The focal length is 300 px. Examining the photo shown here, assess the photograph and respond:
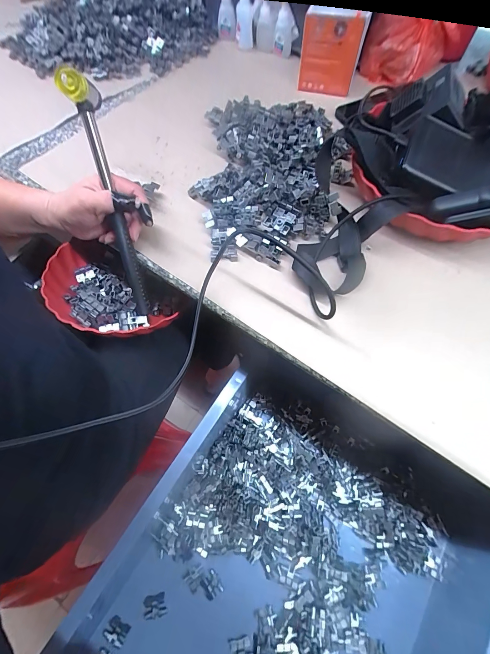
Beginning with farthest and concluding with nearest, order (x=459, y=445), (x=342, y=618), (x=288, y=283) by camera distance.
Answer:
(x=342, y=618) → (x=288, y=283) → (x=459, y=445)

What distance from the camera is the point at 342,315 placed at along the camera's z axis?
343mm

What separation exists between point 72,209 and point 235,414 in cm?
39.3

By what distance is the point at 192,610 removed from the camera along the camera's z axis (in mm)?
438

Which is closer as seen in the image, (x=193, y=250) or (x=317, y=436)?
(x=193, y=250)

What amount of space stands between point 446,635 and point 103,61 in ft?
3.694

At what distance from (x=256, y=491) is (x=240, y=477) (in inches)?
1.29

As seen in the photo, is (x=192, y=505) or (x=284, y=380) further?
(x=284, y=380)

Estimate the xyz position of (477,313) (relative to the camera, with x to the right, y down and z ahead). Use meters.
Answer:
(0.261, -0.016, 0.341)

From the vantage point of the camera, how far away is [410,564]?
1.442ft

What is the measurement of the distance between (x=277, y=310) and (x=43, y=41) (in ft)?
2.478

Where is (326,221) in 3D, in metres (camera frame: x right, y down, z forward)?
(0.106, -0.137, 0.394)

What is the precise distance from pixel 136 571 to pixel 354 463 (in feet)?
1.248

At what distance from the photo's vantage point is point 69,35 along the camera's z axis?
611 millimetres

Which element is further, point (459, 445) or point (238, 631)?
point (238, 631)

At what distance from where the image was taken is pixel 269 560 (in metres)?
0.455

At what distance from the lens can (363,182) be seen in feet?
1.202

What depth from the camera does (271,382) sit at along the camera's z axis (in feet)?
1.944

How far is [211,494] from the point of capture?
47.2 centimetres

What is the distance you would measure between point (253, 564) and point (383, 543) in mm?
199

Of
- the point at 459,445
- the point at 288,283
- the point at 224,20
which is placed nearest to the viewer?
the point at 459,445

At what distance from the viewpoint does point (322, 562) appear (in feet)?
1.467

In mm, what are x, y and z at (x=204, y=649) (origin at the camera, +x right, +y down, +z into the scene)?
(-56, 449, 422)
